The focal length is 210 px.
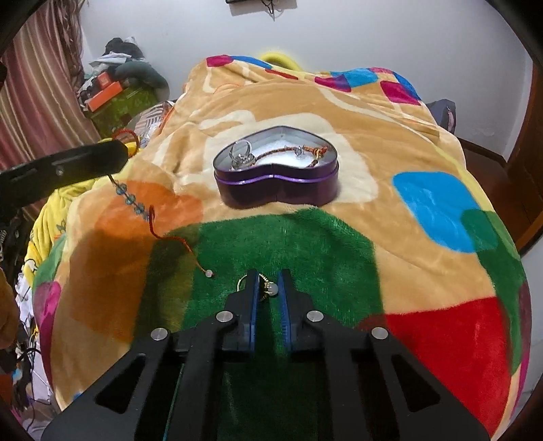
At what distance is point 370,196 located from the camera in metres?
0.16

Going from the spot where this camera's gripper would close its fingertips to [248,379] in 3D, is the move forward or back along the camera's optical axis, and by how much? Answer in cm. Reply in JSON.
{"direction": "back", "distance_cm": 4.4}

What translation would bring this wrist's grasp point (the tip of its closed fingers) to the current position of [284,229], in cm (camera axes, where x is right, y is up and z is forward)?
(1.3, 3.3, 1.9)

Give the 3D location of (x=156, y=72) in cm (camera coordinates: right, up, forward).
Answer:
(-85.8, 121.0, 117.4)

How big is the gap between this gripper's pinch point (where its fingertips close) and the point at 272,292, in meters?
0.01

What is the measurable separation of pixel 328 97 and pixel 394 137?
12.2 cm

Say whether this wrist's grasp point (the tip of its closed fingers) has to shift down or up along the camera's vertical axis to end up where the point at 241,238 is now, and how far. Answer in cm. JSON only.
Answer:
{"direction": "up", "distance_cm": 2.7}

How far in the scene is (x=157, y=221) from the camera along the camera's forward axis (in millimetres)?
158

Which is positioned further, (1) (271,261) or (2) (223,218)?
(2) (223,218)

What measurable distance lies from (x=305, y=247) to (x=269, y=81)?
31.8 centimetres

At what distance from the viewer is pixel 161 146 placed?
26.1cm

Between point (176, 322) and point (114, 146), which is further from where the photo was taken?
point (176, 322)

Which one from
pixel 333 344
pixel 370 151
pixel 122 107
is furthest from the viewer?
pixel 122 107

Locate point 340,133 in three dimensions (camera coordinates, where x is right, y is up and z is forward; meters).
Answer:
(0.092, 0.111, 0.227)

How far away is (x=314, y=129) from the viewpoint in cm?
23.8

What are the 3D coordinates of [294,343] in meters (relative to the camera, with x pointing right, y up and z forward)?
(0.011, -0.044, 0.068)

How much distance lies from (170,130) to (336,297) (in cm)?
38.4

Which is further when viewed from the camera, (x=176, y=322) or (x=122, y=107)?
(x=122, y=107)

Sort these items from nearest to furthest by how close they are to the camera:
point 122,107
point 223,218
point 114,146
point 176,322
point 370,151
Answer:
point 114,146, point 176,322, point 223,218, point 370,151, point 122,107

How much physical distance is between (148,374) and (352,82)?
0.75 meters

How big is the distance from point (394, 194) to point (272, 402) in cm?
17.7

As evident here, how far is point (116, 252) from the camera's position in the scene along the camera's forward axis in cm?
12.4

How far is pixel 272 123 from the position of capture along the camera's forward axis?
0.829 feet

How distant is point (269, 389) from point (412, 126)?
0.45 metres

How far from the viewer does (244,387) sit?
0.08 m

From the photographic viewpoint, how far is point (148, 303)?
0.11m

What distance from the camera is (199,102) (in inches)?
18.80
